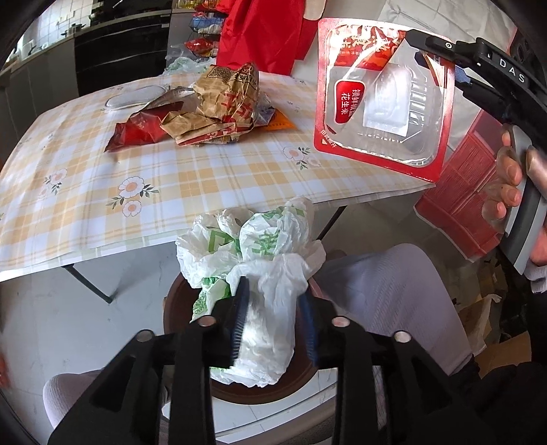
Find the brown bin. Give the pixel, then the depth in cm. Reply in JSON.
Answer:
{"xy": [239, 390], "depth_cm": 23.4}

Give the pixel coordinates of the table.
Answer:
[85, 191]

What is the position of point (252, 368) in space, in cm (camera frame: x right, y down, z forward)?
(-1.2, 8.8, 11.0)

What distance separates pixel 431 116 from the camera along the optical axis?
0.12 metres

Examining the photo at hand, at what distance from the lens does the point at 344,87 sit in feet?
0.48

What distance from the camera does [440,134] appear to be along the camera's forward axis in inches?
4.70

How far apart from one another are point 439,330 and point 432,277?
9.7 cm

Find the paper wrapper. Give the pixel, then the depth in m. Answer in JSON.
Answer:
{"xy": [218, 102], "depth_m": 0.259}

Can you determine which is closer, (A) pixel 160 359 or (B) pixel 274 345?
(A) pixel 160 359

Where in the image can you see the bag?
(259, 259)

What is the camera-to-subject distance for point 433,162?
0.14 m

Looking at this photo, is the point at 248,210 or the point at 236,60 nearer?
the point at 248,210

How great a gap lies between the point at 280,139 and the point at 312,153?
6.4 cm

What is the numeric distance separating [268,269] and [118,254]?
761 mm

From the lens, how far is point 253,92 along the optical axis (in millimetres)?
268

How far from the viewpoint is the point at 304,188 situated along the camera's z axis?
0.31 meters

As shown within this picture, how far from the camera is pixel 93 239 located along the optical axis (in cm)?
17.9

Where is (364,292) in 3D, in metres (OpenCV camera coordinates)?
(0.182, 0.128, 0.371)

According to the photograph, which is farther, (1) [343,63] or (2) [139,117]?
(2) [139,117]

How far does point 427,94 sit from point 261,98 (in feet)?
1.01

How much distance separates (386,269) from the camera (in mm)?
336
